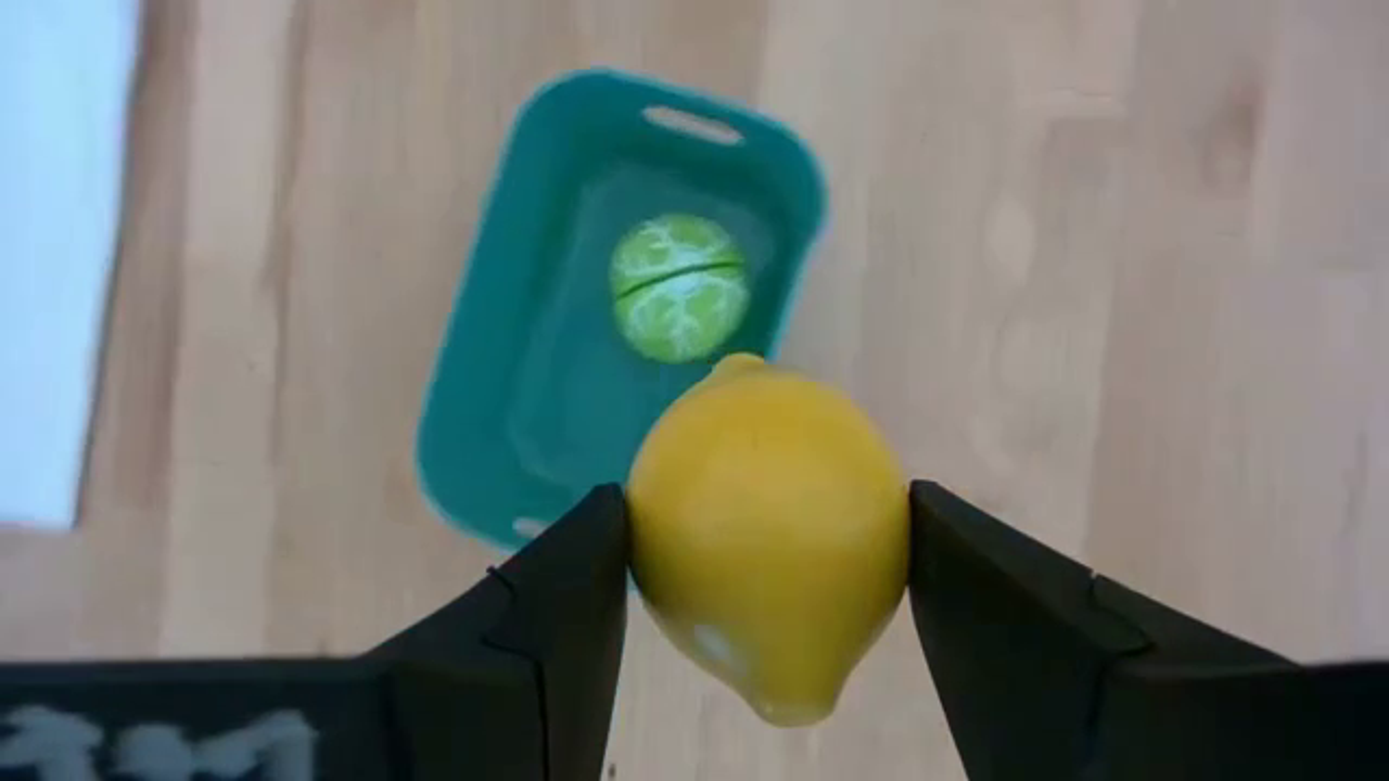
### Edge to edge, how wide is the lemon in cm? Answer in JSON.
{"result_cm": 4.2}

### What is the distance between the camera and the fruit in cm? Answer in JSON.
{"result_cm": 23.4}

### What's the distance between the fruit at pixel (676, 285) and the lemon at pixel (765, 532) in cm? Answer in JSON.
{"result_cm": 15.4}

